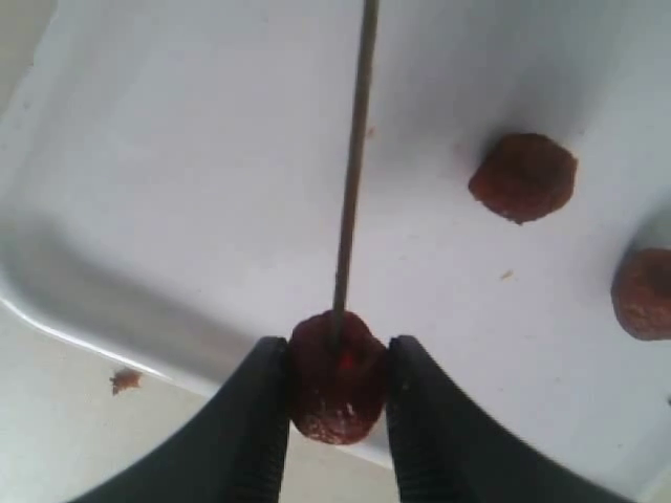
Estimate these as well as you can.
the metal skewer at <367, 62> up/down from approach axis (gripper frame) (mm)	up 68
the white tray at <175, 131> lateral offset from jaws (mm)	left 41
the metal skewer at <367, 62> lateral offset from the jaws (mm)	right 7
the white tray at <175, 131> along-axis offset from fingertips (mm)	32
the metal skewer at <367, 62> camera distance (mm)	133
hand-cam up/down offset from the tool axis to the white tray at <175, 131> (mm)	up 51
